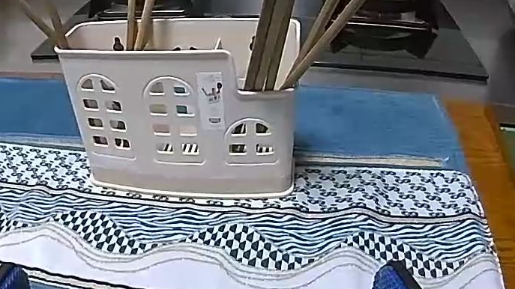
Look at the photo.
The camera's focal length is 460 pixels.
Any idea how wide the white plastic utensil holder @ 168,120 is?
=> about 186 millimeters
